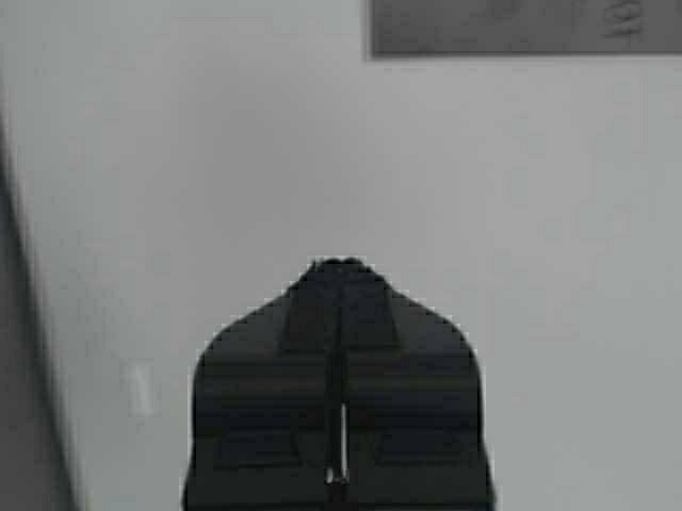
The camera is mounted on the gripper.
Input: Which sits closer to the camera, point (107, 141) or point (541, 164), in this frame?
Output: Pretty sure it's point (541, 164).
Input: Estimate, in the real 3D scene, the distance from point (107, 141) to point (122, 134).
Output: approx 1 inch
Input: is point (47, 256) nearer to camera compared to point (122, 134)
Yes or no?
Output: no
Input: Based on this photo, what's the distance between point (47, 256) and point (104, 177)?
Output: approx 7 inches
Input: Is distance camera to point (348, 225) smaller than 10 inches? Yes or no?
Output: no
